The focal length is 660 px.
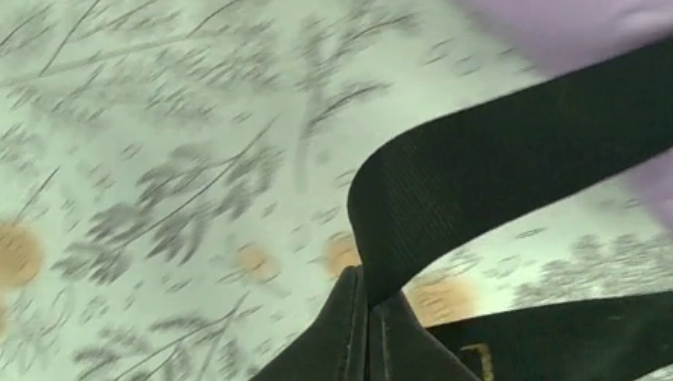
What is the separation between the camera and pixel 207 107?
24.6 centimetres

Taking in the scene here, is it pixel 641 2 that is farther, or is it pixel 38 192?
pixel 38 192

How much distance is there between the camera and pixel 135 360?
0.28 m

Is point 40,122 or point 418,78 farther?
point 40,122

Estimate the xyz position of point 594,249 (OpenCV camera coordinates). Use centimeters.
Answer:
(9.3, 2.1, 22.8)

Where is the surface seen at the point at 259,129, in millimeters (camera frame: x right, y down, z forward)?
(-28, -22, 244)

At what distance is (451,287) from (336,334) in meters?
0.15

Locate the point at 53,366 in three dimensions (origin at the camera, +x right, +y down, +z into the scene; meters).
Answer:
(-0.121, 0.076, 0.289)

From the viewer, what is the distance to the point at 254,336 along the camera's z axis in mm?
264

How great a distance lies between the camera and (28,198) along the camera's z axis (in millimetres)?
271

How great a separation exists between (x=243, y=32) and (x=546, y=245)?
0.434ft

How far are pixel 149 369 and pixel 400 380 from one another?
0.22 m

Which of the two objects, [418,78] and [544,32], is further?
[418,78]

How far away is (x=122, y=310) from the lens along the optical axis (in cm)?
27.4

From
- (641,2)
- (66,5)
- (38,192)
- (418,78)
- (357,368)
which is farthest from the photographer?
(38,192)

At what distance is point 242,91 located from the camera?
0.24 meters

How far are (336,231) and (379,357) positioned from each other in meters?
0.15

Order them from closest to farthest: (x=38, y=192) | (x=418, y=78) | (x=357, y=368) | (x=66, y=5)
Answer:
(x=357, y=368) → (x=418, y=78) → (x=66, y=5) → (x=38, y=192)

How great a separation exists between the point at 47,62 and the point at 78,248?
0.242ft

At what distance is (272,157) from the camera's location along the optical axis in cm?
24.5

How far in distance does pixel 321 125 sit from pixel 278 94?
0.02 metres

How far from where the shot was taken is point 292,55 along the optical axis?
23.5 cm

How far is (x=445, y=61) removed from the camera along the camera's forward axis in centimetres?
22.4
